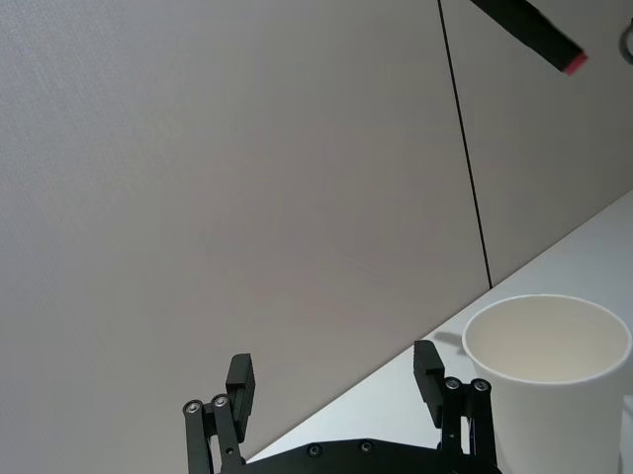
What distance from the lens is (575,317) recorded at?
0.827 ft

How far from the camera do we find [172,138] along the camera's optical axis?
0.298 m

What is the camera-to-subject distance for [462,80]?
441 millimetres

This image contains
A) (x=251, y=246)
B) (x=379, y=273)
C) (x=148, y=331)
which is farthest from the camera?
(x=379, y=273)

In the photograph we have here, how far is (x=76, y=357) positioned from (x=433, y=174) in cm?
37.6

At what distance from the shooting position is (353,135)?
1.239 ft

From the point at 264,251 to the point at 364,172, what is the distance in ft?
0.421

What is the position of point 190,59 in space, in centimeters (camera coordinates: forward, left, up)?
(29.7, 9.8, 13.2)

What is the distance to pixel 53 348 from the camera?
0.274 metres

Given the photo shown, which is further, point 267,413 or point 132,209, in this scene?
point 267,413

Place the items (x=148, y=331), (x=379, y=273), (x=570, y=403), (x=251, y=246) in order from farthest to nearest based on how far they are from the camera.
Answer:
(x=379, y=273), (x=251, y=246), (x=148, y=331), (x=570, y=403)

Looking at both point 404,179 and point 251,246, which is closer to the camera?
point 251,246

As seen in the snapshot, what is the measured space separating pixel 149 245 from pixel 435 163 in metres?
0.307

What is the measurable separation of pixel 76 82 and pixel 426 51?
329mm

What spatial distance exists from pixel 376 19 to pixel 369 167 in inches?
5.63

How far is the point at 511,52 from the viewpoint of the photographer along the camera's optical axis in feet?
1.564

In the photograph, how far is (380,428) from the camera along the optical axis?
1.169 ft

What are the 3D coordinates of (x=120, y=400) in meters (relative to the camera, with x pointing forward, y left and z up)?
(0.300, 0.154, -0.132)

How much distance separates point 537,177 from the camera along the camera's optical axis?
0.532 meters

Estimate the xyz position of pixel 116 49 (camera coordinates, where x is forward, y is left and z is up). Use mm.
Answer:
(272, 142, 128)

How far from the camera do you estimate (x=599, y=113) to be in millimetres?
591

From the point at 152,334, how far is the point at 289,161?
0.600 feet

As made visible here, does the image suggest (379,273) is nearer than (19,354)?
No
